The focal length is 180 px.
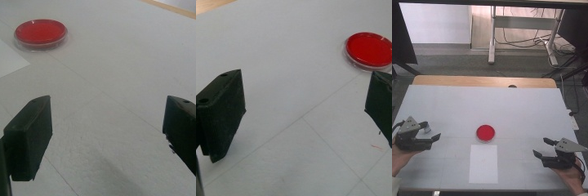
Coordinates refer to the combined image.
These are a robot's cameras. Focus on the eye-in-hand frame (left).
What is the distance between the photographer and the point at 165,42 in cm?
29.2

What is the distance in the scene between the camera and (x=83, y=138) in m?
0.16

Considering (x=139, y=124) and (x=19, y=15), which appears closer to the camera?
(x=139, y=124)

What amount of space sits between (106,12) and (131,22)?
0.207 feet

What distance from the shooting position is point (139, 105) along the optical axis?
19.2 centimetres

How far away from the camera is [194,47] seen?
0.29 meters

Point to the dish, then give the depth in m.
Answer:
[40, 33], 0.265 m

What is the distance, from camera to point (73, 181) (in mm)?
133

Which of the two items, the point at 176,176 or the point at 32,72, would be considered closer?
the point at 176,176

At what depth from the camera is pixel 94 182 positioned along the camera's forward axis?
0.440 feet

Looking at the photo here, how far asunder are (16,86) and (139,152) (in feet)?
0.49

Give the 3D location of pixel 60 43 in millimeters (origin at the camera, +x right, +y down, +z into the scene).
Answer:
(-56, -82, 267)

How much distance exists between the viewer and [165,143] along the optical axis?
0.531ft

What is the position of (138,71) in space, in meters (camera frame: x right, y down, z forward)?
(0.053, -0.035, 0.234)

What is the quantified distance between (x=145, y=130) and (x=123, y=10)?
30.2 cm

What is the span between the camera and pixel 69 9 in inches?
14.48

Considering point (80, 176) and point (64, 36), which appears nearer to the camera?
point (80, 176)
